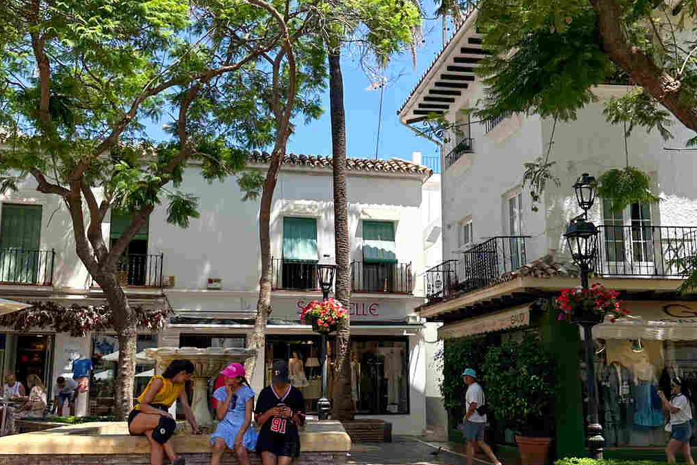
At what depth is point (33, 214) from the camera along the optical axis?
68.2 feet

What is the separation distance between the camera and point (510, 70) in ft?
29.1

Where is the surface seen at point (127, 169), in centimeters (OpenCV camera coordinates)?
(-366, -104, 1218)

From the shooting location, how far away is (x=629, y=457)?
1312 cm

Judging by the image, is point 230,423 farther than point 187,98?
No

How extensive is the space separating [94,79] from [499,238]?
27.7 ft

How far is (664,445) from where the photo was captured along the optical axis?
533 inches

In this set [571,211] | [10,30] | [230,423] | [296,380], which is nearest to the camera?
[230,423]

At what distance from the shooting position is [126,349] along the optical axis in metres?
13.1

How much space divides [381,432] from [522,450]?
16.3 feet

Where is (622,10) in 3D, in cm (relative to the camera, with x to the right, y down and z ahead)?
(334, -270, 889)

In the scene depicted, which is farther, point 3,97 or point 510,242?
point 510,242

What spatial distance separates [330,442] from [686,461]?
7408 millimetres

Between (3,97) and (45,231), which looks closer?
(3,97)

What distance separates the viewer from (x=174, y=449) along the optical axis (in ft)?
23.6

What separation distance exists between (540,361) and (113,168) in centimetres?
860

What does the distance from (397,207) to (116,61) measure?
42.3 feet

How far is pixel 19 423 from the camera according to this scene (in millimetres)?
14212

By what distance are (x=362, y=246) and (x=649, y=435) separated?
409 inches

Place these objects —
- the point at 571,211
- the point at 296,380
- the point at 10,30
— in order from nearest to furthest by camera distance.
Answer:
the point at 10,30 < the point at 571,211 < the point at 296,380

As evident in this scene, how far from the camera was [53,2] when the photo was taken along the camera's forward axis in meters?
9.74

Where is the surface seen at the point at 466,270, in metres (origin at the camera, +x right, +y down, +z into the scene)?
(2.78, 0.90, 17.06)

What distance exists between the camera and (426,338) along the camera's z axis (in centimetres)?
2413
